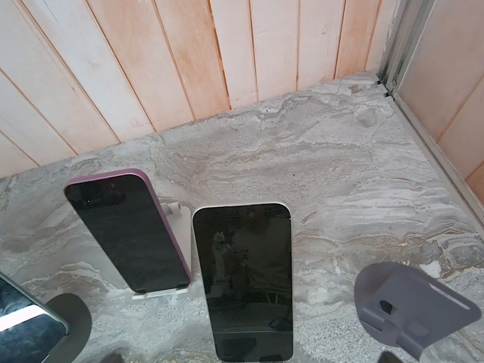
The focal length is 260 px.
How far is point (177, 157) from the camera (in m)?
0.41
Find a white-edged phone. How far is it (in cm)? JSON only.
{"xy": [244, 283], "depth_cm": 20.5}
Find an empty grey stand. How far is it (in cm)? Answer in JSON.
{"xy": [417, 308], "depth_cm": 21.5}
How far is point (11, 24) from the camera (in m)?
0.31
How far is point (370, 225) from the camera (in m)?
0.33
